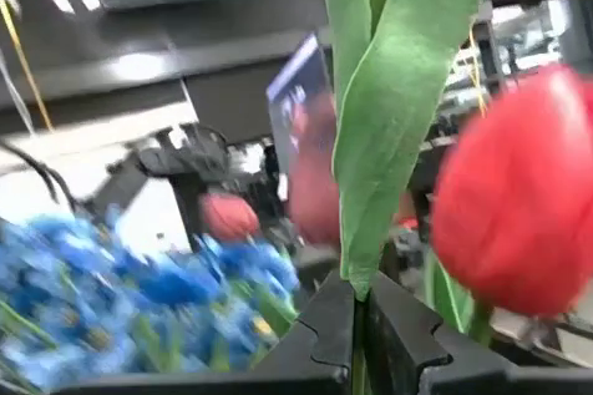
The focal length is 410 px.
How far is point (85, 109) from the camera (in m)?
2.978
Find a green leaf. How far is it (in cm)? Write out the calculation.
Location: (395, 87)
Endpoints: (339, 116), (418, 147)
Size in the image = √((418 − 339)² + (147 − 116)²) = 85 px
True size ≈ 1.8 cm
Distance from the camera = focal length × true size / size in the image = 410 × 1.8 / 85 = 8.7 cm
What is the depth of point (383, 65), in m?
0.084
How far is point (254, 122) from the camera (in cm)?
341.2
